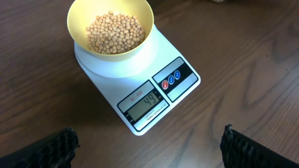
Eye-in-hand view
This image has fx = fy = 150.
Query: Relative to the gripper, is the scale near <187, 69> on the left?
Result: no
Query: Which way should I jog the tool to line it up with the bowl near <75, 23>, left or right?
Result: left
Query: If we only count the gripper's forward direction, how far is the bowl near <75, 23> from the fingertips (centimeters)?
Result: 15.8cm
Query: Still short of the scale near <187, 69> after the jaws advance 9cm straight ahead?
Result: yes
